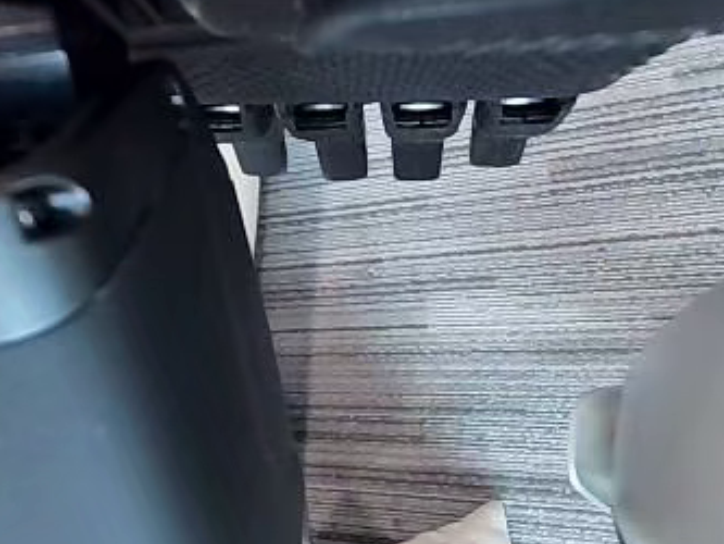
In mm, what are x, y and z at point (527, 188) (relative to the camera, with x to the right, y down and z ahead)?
(142, -71, 563)

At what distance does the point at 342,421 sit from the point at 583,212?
273 mm

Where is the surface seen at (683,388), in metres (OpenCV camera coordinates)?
(0.032, 0.012, 0.066)

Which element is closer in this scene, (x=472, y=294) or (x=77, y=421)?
(x=77, y=421)

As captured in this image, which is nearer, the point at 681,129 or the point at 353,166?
the point at 353,166

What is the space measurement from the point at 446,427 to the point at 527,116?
1.538 feet

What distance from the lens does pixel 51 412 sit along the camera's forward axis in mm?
47

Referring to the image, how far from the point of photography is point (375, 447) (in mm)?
567

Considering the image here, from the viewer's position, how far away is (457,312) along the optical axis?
564mm

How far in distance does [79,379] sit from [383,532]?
1.777 feet

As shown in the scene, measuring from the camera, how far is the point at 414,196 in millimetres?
606

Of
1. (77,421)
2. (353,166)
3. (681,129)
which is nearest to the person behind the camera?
(77,421)

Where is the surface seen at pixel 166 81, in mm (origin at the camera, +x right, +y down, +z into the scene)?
(-18, -18, 61)

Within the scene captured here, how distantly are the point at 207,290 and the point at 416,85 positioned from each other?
0.037 meters

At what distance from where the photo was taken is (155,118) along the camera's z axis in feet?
0.187

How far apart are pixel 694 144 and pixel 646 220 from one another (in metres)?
0.069

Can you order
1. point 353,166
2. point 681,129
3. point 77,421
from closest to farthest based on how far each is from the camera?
point 77,421, point 353,166, point 681,129

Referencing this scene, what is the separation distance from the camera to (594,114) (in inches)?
21.80

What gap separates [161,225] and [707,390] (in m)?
0.053

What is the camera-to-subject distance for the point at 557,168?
0.556 m

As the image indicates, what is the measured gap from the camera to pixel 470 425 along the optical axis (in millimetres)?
538

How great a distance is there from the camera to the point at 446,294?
1.875 ft

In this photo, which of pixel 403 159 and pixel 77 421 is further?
pixel 403 159
